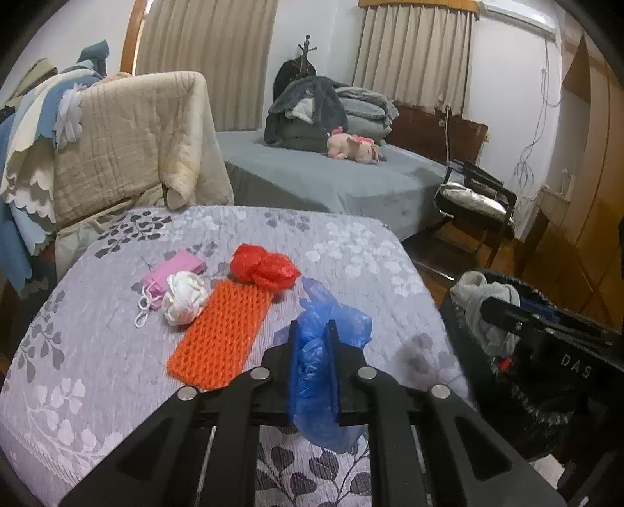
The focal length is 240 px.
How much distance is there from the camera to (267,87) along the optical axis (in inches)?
86.74

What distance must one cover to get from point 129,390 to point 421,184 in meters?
1.377

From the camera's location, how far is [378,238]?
41.5cm

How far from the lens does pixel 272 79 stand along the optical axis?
2170 millimetres

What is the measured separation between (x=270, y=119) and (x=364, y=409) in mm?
1623

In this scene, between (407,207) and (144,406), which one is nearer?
(144,406)

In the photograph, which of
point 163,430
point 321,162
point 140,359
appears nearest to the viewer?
point 163,430

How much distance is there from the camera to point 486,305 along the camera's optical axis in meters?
0.136

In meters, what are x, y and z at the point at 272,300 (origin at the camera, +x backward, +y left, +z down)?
(-0.273, 0.045, 0.040)

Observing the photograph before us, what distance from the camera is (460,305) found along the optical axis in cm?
17.1

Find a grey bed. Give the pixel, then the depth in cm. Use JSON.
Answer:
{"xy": [331, 180], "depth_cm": 78.7}

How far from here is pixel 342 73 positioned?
92.25 inches

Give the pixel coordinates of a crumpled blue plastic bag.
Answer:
[324, 350]

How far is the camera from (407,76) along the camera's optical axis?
1823mm

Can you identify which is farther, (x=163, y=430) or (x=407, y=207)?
(x=407, y=207)

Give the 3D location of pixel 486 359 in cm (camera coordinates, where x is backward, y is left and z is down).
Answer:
(-18.8, -18.3, 9.8)

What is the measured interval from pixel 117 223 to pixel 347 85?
63.74 inches

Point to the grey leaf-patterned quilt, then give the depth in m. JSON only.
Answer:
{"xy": [117, 350], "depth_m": 0.174}

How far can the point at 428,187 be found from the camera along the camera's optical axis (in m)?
1.182

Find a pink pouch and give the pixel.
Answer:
(176,268)

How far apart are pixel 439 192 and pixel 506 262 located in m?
1.226

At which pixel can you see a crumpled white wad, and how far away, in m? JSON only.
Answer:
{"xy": [183, 298], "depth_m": 0.201}

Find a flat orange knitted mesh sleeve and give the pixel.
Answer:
(222,335)
